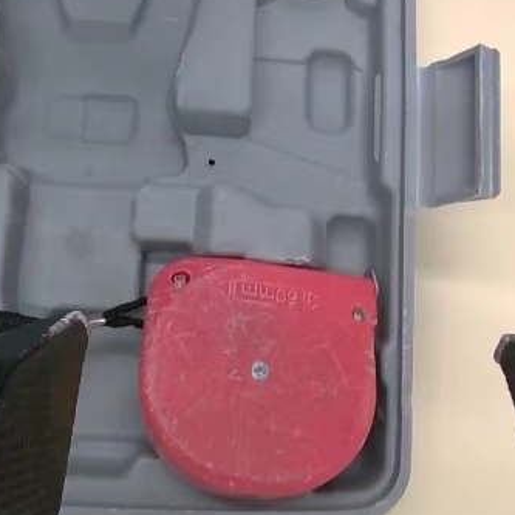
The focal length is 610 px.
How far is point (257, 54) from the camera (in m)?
0.167
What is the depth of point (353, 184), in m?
0.165
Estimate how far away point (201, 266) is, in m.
0.150
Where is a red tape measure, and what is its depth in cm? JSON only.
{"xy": [266, 398], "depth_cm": 14.5}
